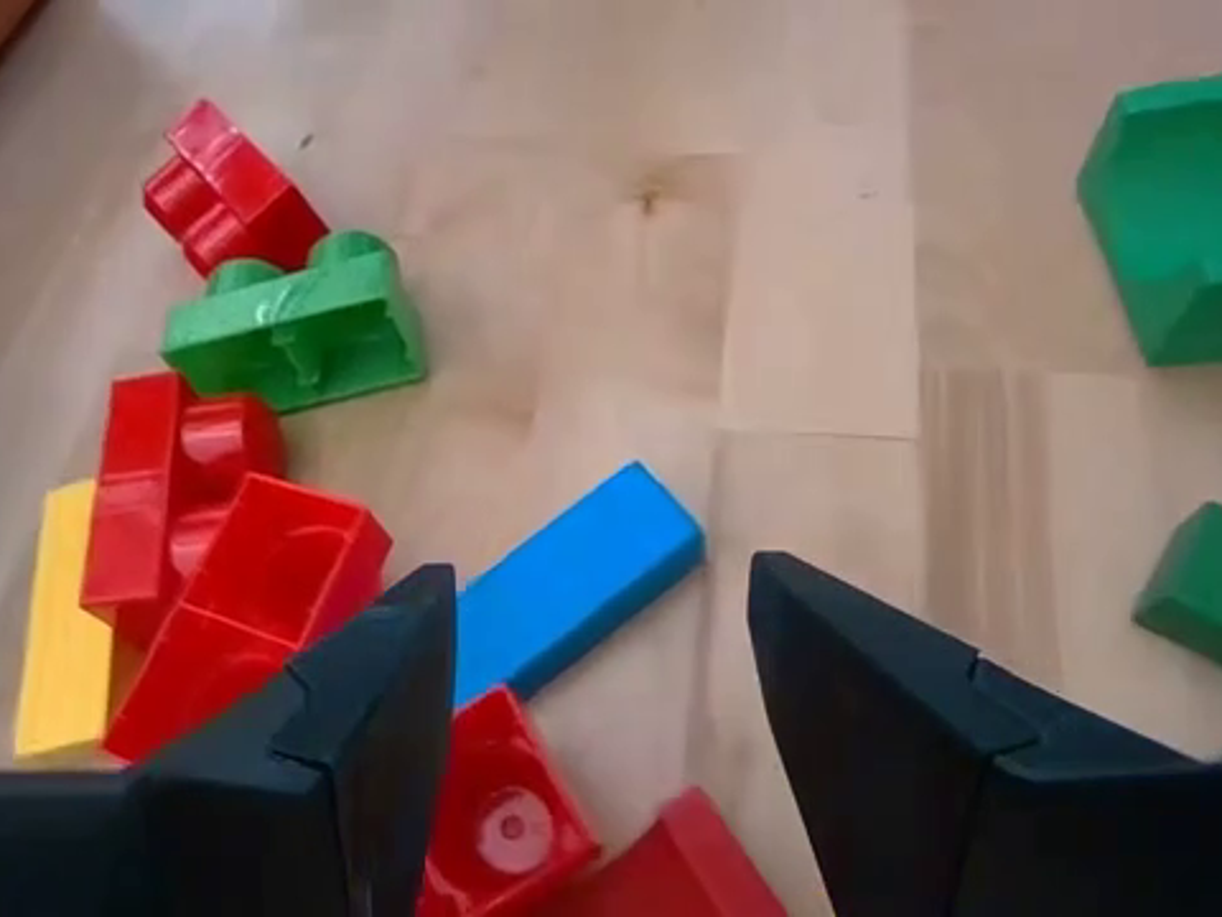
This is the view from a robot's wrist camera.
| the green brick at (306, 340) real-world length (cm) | 6.5 |
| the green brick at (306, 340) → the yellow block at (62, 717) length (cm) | 10.8 |
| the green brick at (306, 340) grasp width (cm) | 3.8 |
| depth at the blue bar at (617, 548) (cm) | 17.9 |
